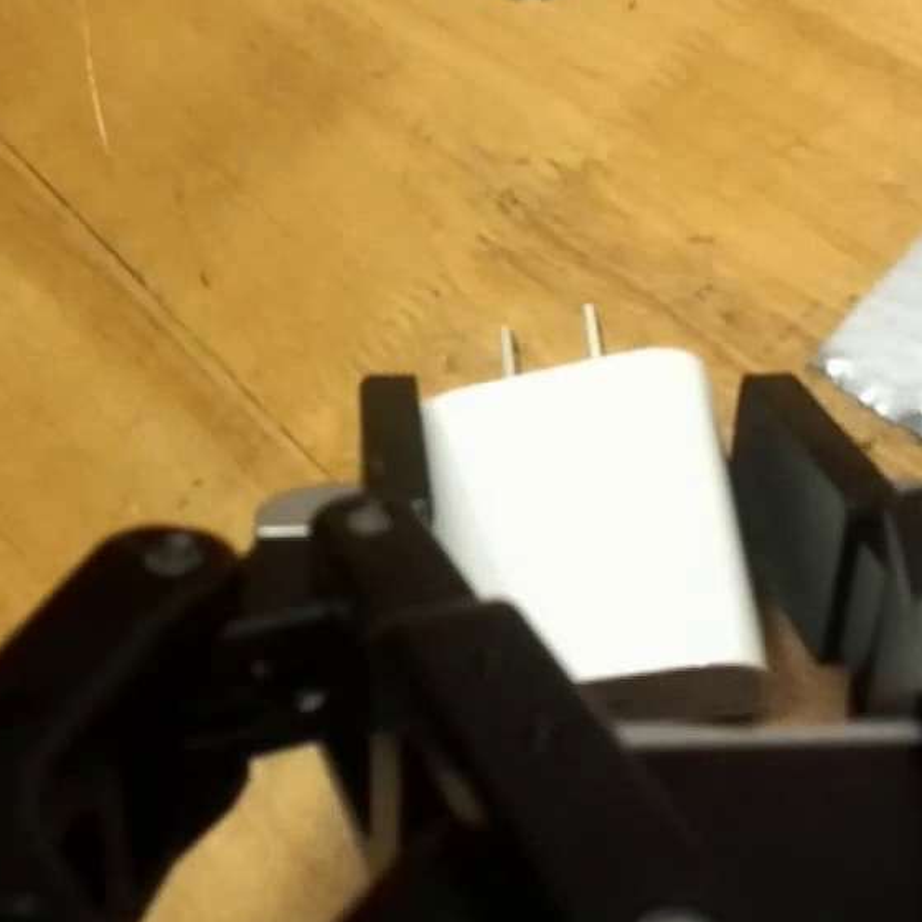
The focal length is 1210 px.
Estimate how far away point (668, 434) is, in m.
0.158
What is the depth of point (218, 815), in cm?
11.7
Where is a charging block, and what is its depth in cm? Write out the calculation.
Position in the image: (592, 513)
Endpoints: (552, 368), (618, 680)
Apparent size = √((618 − 552)² + (680 − 368)²) = 319 px
Actual size ≈ 4.3 cm
Depth = focal length × actual size ÷ apparent size = 1210 × 4.3 ÷ 319 = 16.3 cm
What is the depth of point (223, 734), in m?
0.116
